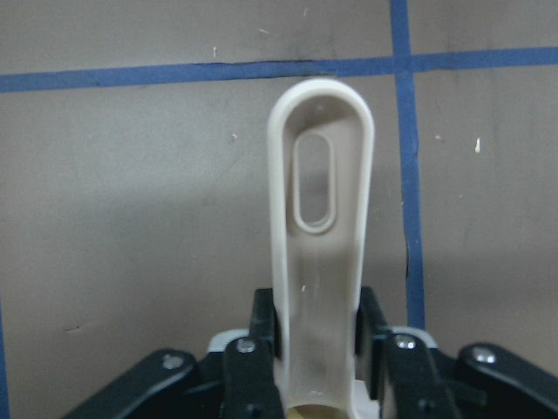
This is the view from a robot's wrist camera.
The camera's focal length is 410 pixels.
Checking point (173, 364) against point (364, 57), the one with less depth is point (173, 364).
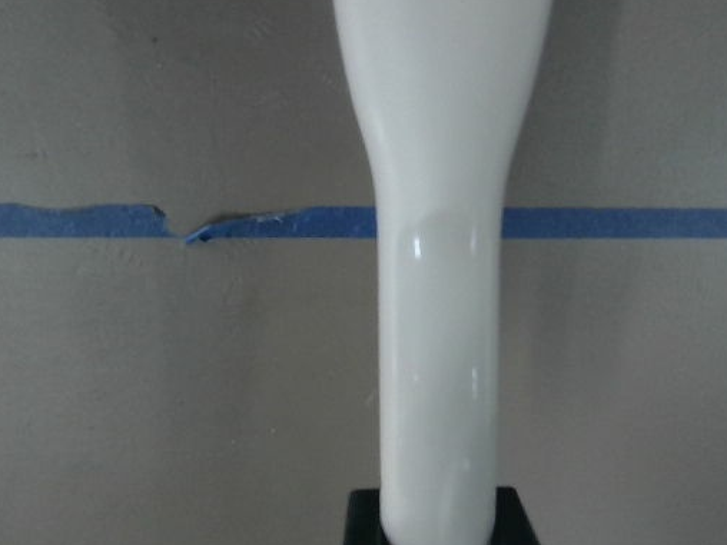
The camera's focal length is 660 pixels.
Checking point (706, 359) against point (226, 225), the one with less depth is point (226, 225).
